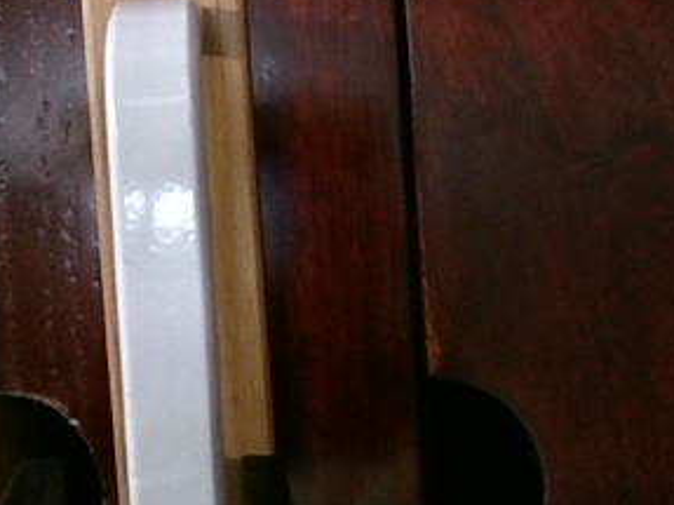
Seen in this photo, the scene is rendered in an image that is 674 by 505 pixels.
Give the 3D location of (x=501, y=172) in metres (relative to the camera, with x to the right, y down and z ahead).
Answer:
(0.028, -0.014, 0.166)

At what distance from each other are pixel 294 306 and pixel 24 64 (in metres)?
0.067

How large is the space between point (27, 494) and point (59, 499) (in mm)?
12

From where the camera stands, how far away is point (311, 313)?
0.168m

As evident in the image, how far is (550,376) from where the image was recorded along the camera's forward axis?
171 millimetres

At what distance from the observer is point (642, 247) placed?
169 millimetres

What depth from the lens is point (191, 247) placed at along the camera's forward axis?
0.441 feet

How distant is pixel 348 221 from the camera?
6.53 inches

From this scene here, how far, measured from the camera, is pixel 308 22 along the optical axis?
0.529 ft

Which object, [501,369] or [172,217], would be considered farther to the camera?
[501,369]

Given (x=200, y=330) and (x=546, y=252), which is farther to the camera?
(x=546, y=252)

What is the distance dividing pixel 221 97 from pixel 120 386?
5.2 centimetres

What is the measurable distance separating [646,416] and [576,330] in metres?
0.020

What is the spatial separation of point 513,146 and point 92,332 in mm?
83

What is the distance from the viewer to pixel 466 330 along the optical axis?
169 millimetres

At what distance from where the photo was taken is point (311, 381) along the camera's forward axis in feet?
0.556

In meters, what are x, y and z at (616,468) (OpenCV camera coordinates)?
(0.049, 0.038, 0.174)

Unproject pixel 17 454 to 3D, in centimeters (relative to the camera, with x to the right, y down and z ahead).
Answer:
(-6.1, 3.9, 17.1)

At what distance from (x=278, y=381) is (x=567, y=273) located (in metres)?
0.055

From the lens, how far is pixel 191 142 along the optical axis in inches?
5.24
